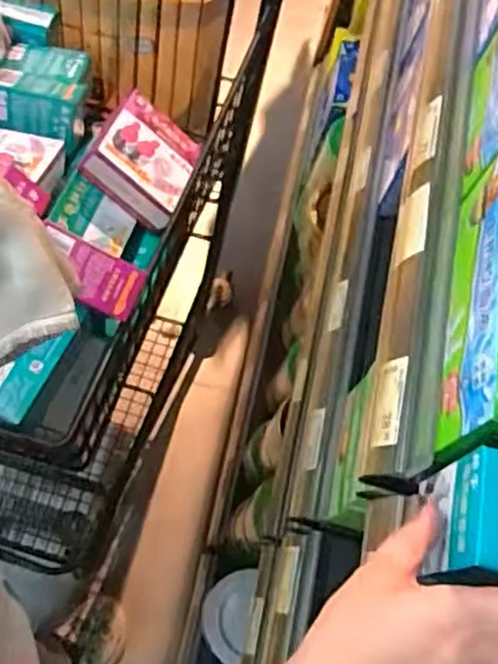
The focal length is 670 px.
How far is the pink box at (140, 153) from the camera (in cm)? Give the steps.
Endpoints: (101, 128), (181, 196)
Actual size ≈ 11.6 cm
Apparent size = √((181 − 101)² + (196 − 128)²) = 105 px
Depth = focal length × actual size ÷ apparent size = 670 × 11.6 ÷ 105 = 74.0 cm
